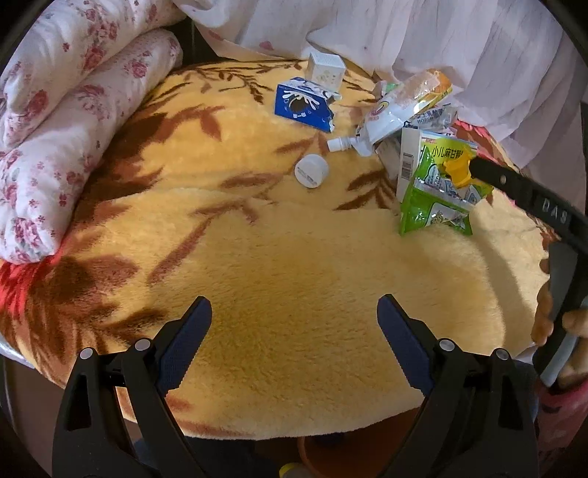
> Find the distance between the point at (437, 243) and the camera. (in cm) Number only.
18.7
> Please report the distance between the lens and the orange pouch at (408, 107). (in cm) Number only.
18.6
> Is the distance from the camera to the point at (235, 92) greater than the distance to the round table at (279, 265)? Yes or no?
yes
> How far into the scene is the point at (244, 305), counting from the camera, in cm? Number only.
13.2
